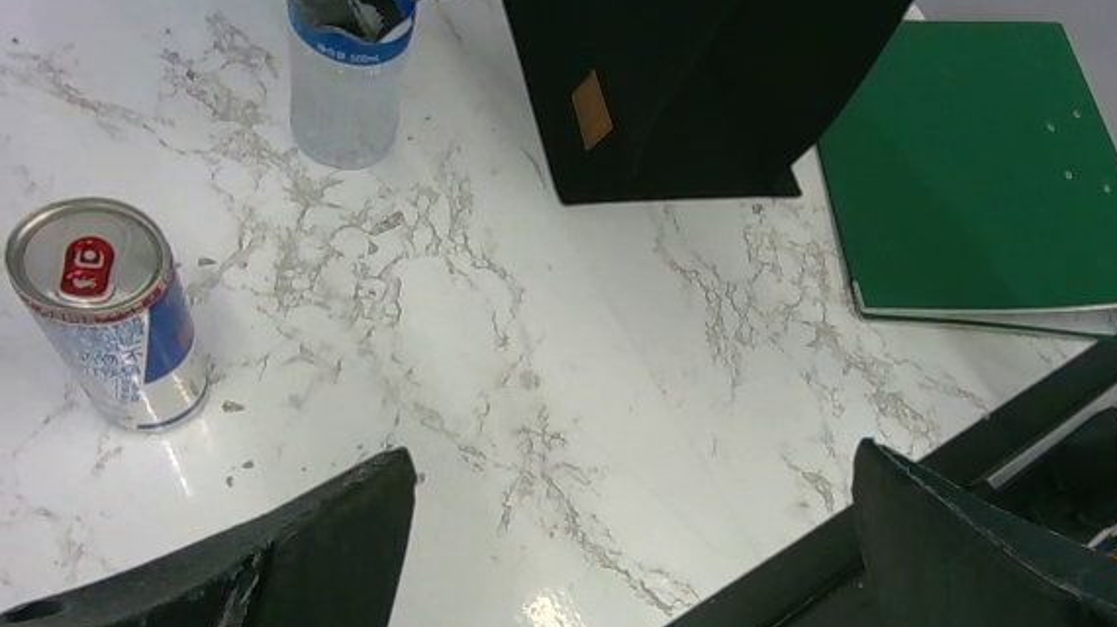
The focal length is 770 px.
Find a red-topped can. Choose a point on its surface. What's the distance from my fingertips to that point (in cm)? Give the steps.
Where the fingertips would meet: pixel (629, 466), depth ≈ 14.9 cm
Red-topped can: pixel (89, 261), depth ≈ 28.5 cm
Forward = object depth − fingertip depth = 28.5 − 14.9 = 13.6 cm
Right of the fingertips ≈ -20.5 cm
Down from the fingertips ≈ -6.0 cm
Distance = √(forward² + right² + down²) = √(13.6² + (-20.5)² + (-6.0)²) = 25.3 cm
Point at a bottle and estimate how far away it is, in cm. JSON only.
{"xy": [345, 79], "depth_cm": 42.3}
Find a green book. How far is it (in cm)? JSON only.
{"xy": [986, 210], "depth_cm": 64.8}
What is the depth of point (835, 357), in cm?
57.5
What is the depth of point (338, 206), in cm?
47.8
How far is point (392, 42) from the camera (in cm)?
41.1
